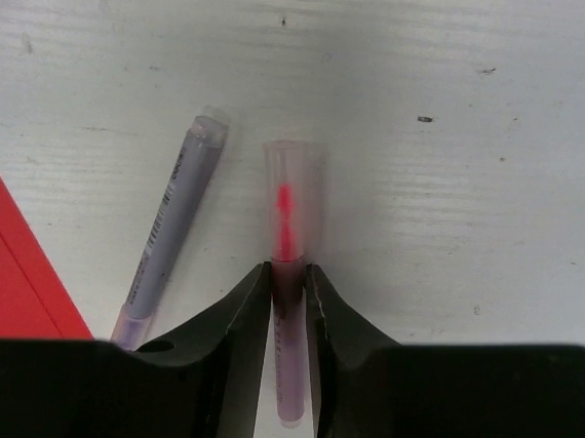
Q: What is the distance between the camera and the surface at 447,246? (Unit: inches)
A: Roughly 5.4in.
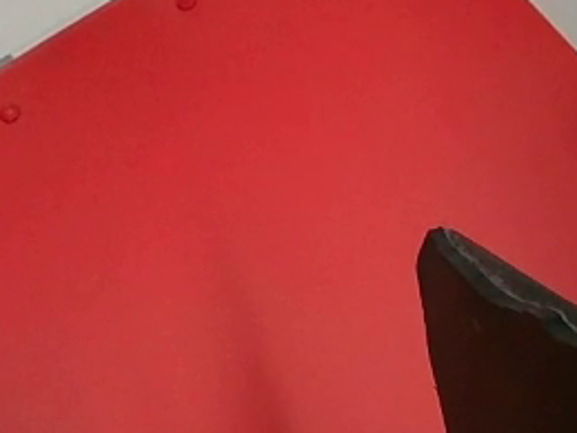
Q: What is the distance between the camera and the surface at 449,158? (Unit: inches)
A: Roughly 13.5in.
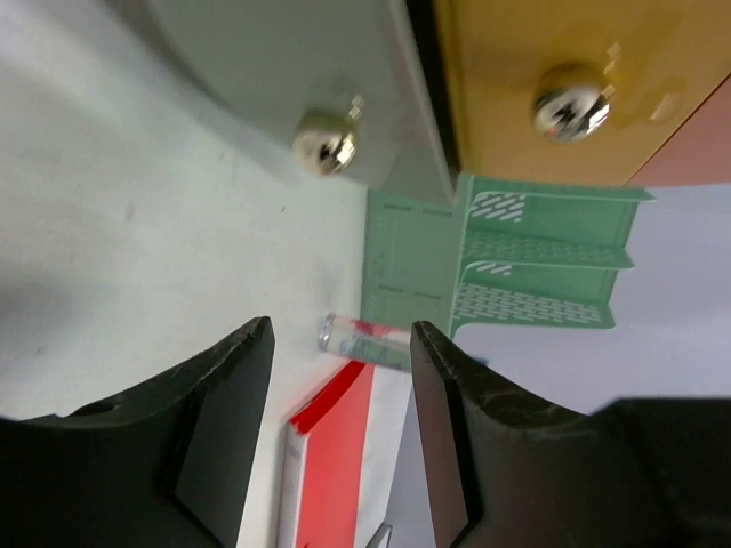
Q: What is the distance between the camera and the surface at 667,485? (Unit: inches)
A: Roughly 1.2in.
